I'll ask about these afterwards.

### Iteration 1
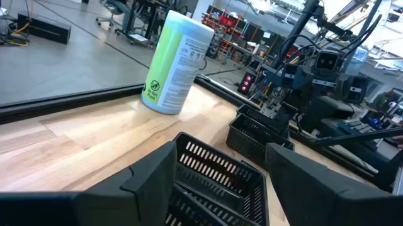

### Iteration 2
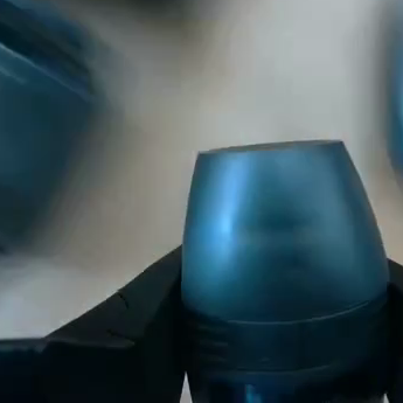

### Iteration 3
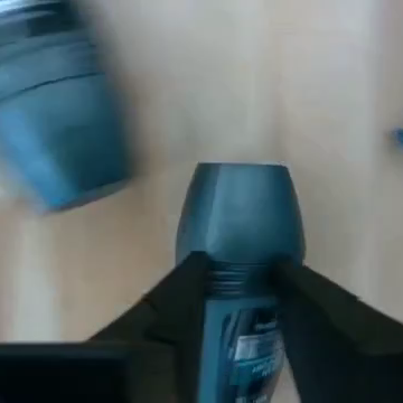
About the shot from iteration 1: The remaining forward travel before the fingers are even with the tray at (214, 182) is one hundred eighty-six millimetres.

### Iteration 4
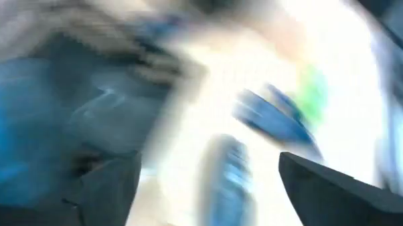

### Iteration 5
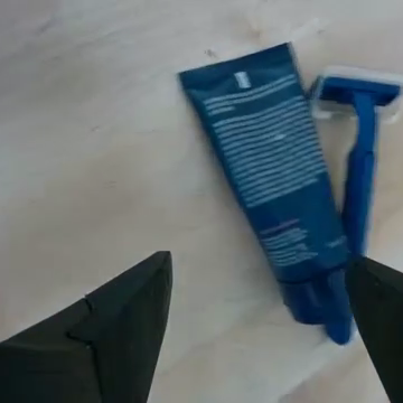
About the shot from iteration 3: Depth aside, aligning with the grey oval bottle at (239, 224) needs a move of one millimetre to the left and fifteen millimetres up.
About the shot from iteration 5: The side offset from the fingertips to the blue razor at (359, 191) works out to forty-four millimetres to the right.
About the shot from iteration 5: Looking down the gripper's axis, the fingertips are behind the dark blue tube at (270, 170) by thirty-five millimetres.
